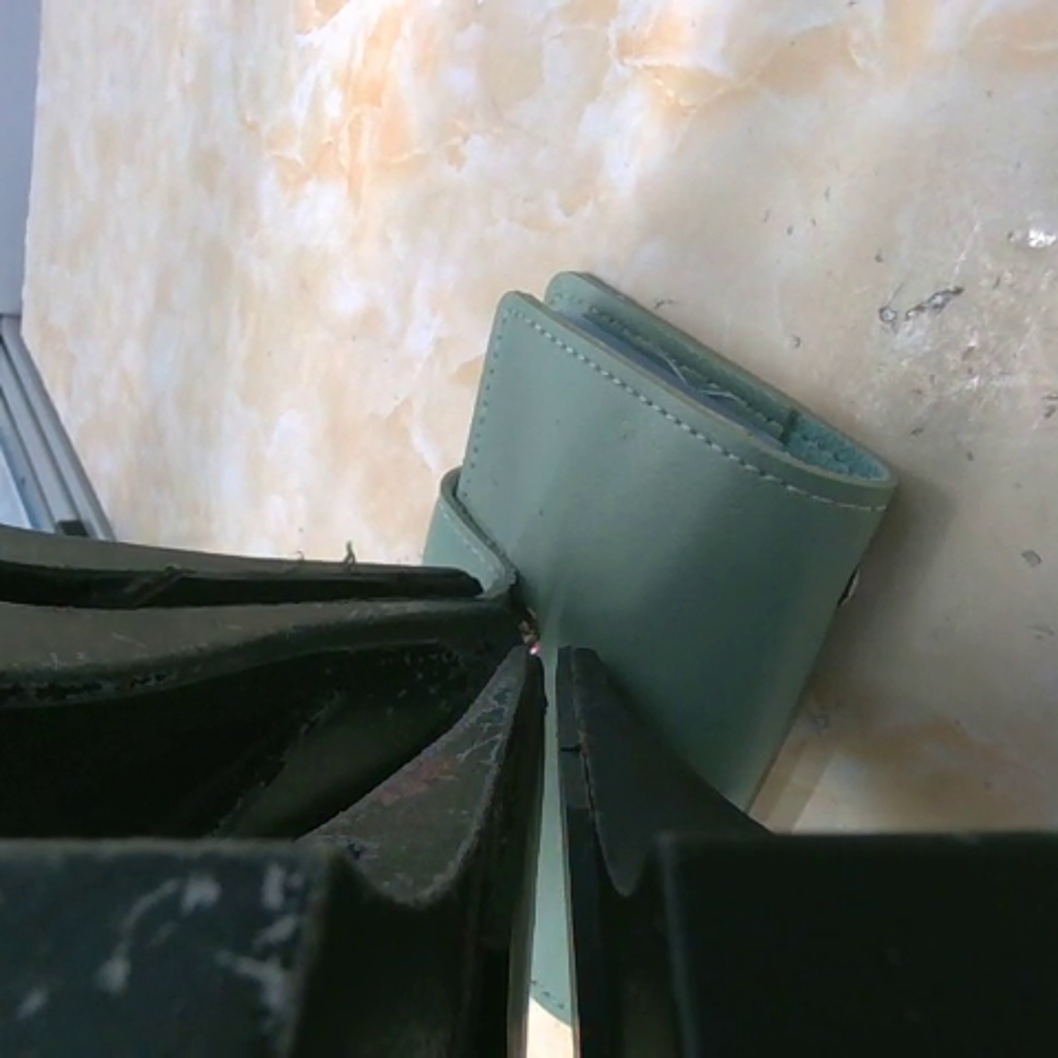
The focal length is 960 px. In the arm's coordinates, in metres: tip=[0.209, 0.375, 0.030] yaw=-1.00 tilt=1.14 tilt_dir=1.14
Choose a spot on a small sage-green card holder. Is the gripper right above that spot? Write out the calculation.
Small sage-green card holder: pixel (657, 497)
Spot straight below the gripper: (552, 666)
Gap right in the picture ≈ 0.020 m
Gap up in the picture ≈ 0.026 m
Picture right, in the arm's axes = (cos(yaw), sin(yaw)) = (cos(-1.00), sin(-1.00)) = (0.540, -0.841)
Picture up, in the arm's axes = (-sin(yaw), cos(yaw)) = (0.841, 0.540)
Move = gap right · picture right + gap up · picture up = 0.020 · (0.540, -0.841) + 0.026 · (0.841, 0.540) = (0.033, -0.003) m
New position = tip + move = (0.209, 0.375) + (0.033, -0.003) = (0.242, 0.372) m
Distance to move = √(0.033² + (-0.003)²) = 0.033 m
Lined up (within 0.02 m)? 0.033 ≥ 0.02, so no
